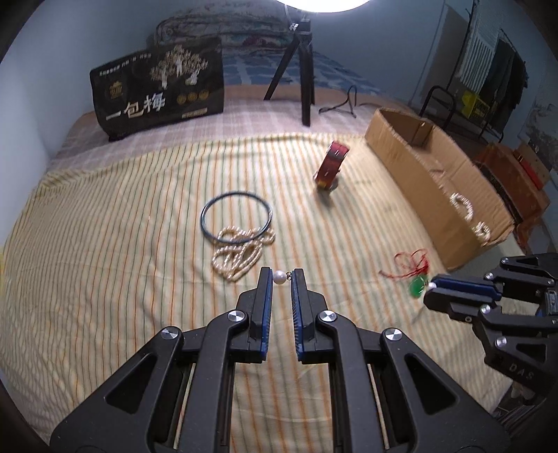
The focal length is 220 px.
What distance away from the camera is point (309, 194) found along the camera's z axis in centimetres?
24.2

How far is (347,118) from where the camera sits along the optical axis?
1.282 feet

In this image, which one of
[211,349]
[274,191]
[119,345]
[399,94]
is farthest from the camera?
[399,94]

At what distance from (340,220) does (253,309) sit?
6.36 inches

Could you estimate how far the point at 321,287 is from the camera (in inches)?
6.95

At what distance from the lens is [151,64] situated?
229 millimetres

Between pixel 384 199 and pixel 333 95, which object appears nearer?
pixel 384 199

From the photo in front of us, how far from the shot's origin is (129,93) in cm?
24.4

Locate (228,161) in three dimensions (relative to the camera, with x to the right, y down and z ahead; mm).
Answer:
(-65, -74, 261)

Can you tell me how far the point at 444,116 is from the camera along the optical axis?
67.26 inches

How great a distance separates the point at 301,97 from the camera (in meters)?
0.339

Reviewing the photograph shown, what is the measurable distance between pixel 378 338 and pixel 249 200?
0.611 ft

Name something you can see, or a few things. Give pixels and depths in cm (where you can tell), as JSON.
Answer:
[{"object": "black bag", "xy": [157, 87], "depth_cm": 26.4}, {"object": "black tripod", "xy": [302, 63], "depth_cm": 29.8}, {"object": "dark ring", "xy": [237, 216]}, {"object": "striped yellow cloth", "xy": [105, 244], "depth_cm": 16.9}]

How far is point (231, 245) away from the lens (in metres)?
0.191

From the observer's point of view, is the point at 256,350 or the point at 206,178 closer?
the point at 256,350

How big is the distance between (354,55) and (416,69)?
0.706 meters

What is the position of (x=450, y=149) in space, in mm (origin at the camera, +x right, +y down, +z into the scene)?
(321, -133, 295)

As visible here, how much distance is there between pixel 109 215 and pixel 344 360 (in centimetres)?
25.9
